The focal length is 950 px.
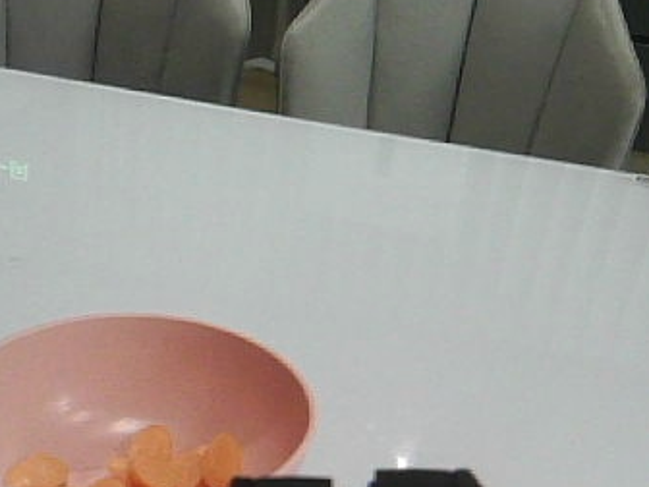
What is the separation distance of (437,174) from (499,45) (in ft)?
1.884

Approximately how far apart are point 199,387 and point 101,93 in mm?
580

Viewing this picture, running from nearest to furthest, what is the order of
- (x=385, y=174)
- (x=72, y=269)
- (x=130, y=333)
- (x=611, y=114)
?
(x=130, y=333) → (x=72, y=269) → (x=385, y=174) → (x=611, y=114)

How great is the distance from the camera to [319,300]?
583mm

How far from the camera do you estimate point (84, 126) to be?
0.832 m

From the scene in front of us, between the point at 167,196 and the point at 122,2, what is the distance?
2.673ft

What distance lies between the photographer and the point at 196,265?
60.5 cm

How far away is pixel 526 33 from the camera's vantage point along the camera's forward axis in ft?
4.380

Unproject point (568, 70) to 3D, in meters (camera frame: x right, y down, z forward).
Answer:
(0.331, -0.233, 1.301)

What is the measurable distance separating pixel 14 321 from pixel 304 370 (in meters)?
0.158

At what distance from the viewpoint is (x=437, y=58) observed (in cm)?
137.1

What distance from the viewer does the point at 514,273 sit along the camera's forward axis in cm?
66.5

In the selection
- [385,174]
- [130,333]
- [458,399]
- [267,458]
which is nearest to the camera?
[267,458]

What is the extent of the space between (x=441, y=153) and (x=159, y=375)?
540 millimetres

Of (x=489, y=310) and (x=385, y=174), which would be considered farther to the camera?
(x=385, y=174)

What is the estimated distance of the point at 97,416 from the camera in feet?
1.329

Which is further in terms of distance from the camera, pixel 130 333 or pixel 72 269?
pixel 72 269

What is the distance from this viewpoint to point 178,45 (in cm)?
138.3

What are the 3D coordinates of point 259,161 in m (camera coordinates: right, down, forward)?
(-0.055, -0.069, 0.808)

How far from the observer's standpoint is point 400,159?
86.7 centimetres

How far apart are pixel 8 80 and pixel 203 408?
0.619 meters

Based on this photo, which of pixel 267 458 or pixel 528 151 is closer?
pixel 267 458

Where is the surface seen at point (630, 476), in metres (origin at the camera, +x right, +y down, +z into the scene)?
(0.148, 0.112, 0.455)
